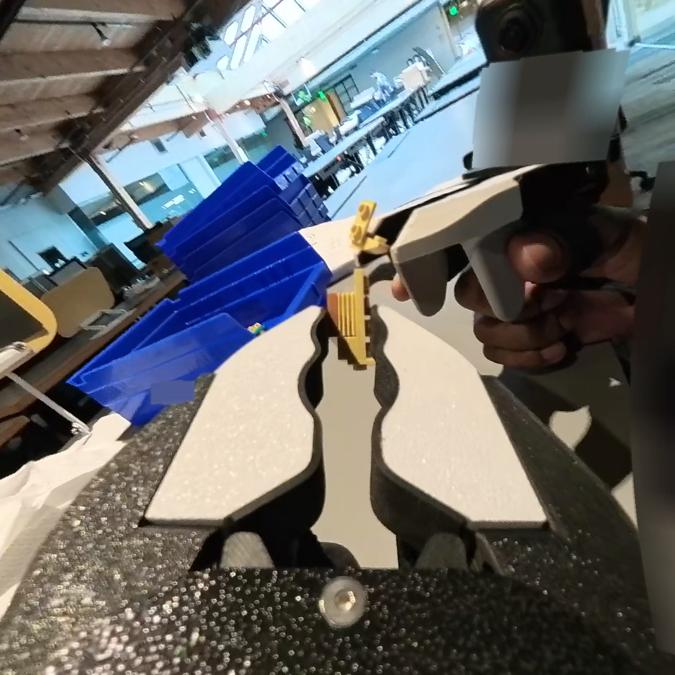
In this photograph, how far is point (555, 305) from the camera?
0.200 meters

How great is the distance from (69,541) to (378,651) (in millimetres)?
49

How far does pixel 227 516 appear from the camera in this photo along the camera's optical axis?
0.063 metres

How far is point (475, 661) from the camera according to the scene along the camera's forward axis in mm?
43

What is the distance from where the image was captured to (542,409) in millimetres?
219

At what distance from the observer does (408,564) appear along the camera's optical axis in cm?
18.7

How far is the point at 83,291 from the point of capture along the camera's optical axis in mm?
1931

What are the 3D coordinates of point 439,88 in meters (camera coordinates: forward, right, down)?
(4.348, 1.185, -2.834)

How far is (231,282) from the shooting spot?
0.589 metres

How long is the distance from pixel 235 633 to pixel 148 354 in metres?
0.411

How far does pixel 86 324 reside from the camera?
194.0cm

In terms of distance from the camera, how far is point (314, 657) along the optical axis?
4.4 centimetres

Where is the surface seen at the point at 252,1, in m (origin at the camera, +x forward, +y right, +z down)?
(5.011, -1.063, -4.319)

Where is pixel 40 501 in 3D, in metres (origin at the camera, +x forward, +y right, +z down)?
(0.367, -0.276, 0.154)

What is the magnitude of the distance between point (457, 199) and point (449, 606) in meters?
0.133

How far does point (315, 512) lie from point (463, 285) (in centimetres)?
17.2
